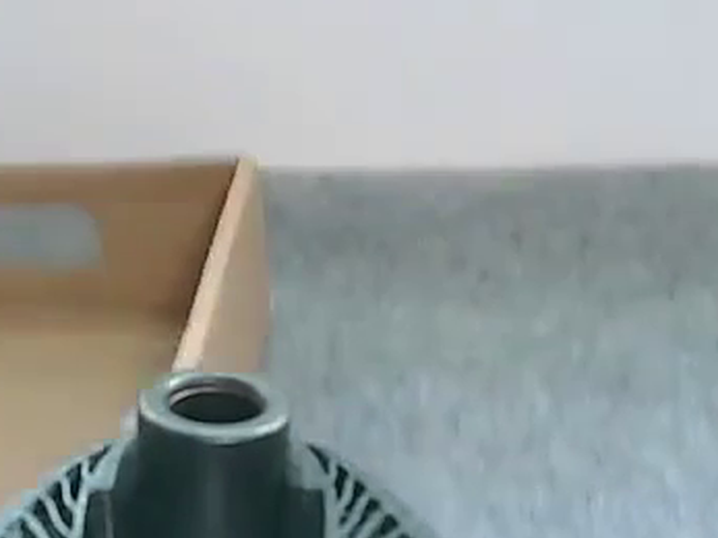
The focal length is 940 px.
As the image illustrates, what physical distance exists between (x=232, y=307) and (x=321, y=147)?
0.19m

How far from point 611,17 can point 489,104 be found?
6.3 centimetres

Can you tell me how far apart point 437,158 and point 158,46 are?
0.14 metres

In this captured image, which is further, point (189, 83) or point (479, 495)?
point (189, 83)

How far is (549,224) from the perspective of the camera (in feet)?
1.37

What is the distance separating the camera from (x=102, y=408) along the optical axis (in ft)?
1.07

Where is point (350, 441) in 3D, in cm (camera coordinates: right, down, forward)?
(-0.3, 5.6, 30.7)

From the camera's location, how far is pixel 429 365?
1.113 ft

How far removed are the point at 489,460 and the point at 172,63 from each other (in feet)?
0.81

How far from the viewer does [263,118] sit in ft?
1.48

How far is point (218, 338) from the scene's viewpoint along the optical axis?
261 millimetres

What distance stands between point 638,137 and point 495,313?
13.6cm

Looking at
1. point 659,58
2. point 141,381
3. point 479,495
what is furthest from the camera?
point 659,58

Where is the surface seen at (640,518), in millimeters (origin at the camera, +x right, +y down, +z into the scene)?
(80, 72, 278)

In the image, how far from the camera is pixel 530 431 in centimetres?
30.9

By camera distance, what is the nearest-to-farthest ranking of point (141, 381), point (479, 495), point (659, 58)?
point (479, 495), point (141, 381), point (659, 58)

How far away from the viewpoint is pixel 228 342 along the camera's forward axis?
275mm

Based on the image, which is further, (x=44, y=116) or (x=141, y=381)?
(x=44, y=116)

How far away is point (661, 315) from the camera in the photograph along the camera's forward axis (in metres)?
0.36

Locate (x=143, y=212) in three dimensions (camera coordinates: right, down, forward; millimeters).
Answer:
(-82, -22, 354)

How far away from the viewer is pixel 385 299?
0.38 metres

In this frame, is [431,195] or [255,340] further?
[431,195]

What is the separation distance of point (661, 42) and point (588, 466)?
0.686ft
